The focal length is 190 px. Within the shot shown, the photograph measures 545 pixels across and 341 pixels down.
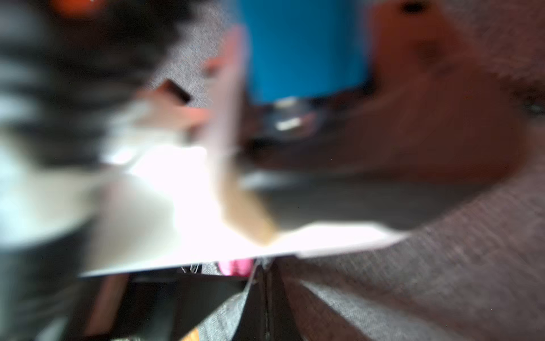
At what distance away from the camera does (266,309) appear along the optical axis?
0.216 ft

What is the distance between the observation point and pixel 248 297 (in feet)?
0.232

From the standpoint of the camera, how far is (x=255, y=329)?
0.193ft

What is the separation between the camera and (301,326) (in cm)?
12.3
